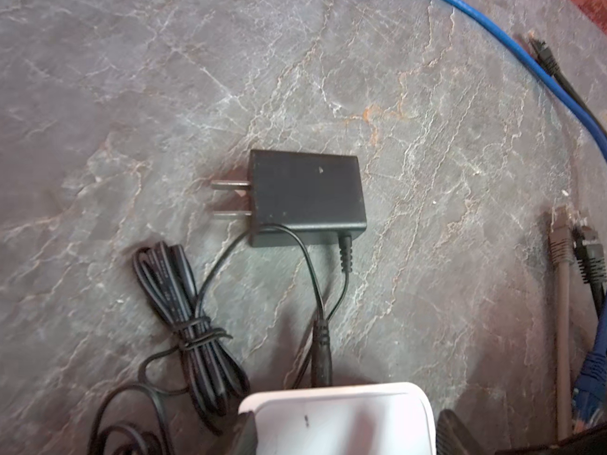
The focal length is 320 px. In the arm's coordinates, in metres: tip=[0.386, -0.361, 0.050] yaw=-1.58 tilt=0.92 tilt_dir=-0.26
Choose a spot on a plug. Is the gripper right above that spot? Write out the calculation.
Plug: at (303, 188)
Going straight down, the gripper lands at: (329, 428)
Error right in the image ≈ -0.014 m
Error up in the image ≈ 0.085 m
Image right, in the arm's axes = (cos(yaw), sin(yaw)) = (cos(-1.58), sin(-1.58)) = (-0.009, -1.000)
Image up, in the arm's axes = (-sin(yaw), cos(yaw)) = (1.000, -0.009)
Move = error right · image right + error up · image up = -0.014 · (-0.009, -1.000) + 0.085 · (1.000, -0.009) = (0.085, 0.013) m
Target = tip + move = (0.386, -0.361) + (0.085, 0.013) = (0.471, -0.348) m
Length of the move = √(0.085² + 0.013²) = 0.086 m
Lined up (within 0.02 m)? 0.086 ≥ 0.02, so no
